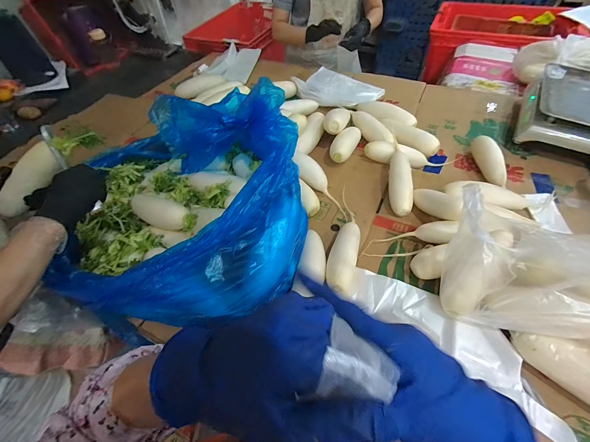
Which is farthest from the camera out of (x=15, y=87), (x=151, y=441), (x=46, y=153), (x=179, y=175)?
(x=15, y=87)

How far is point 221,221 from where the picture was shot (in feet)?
1.495

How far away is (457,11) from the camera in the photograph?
1.421m

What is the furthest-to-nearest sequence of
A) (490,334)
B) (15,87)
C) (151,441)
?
(15,87) > (490,334) > (151,441)

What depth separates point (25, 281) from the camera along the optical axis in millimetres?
401

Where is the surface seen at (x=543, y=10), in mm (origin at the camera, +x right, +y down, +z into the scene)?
(1195, -1013, 1304)

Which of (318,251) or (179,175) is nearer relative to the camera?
(318,251)

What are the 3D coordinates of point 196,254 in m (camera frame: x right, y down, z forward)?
(-0.165, 0.056, 0.453)

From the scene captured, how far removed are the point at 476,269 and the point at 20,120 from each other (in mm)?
1510

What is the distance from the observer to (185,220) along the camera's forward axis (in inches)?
22.12

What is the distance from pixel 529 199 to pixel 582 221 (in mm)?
139

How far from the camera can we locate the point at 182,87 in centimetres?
107.7

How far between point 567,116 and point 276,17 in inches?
45.51

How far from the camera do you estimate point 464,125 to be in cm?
89.0

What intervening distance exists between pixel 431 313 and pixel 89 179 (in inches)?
27.93

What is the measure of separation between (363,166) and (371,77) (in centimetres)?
58.3

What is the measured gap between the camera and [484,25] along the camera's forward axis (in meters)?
1.416

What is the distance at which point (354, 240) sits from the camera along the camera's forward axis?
23.54 inches

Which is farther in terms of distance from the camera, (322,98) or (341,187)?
(322,98)

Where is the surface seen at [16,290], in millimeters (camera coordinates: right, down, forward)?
(-401, 100, 390)

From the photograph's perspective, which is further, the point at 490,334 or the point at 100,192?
the point at 100,192

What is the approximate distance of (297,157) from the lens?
720 mm

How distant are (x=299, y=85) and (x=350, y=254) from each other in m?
0.751
